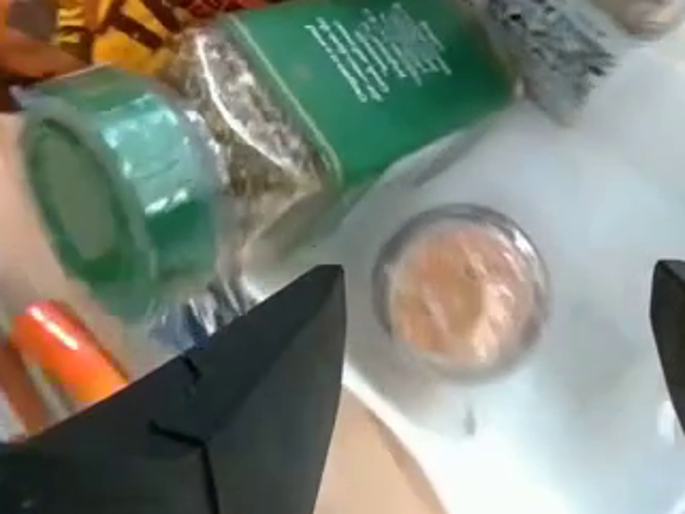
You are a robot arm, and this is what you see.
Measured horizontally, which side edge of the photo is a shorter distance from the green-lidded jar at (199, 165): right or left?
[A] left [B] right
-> A
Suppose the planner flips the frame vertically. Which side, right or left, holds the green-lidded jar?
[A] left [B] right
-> A
